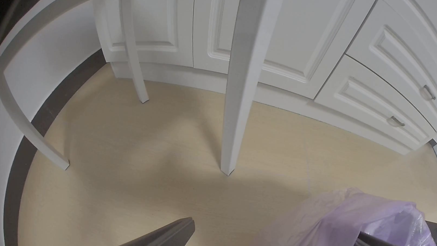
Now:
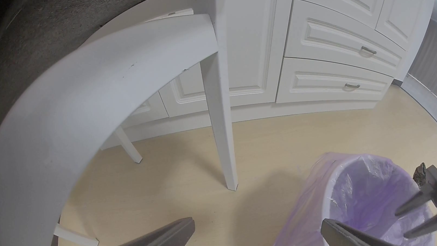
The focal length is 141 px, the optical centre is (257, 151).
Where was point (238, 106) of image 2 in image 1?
[270, 85]
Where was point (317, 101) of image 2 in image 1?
[356, 119]
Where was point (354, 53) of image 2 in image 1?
[415, 88]
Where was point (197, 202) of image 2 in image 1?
[180, 170]
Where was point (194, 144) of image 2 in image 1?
[207, 107]
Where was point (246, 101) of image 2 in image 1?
[283, 85]
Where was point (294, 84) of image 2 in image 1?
[342, 90]
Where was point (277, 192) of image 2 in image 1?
[273, 198]
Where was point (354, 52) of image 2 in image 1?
[416, 87]
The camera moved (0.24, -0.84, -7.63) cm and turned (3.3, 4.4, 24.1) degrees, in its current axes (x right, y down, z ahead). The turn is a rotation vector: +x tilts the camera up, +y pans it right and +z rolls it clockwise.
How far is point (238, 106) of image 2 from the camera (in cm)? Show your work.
Same point in image 1: (270, 85)
Lens distortion: small
Without the rotation = (270, 85) rotated by (-3.3, -4.4, -24.1) degrees = (233, 97)
Shift in y = 97 - 106 = -9 px, too small to triangulate
Depth ≈ 51.3 cm
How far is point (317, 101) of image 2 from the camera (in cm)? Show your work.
Same point in image 1: (356, 119)
Lens distortion: too large to triangulate
Depth ≈ 60.6 cm
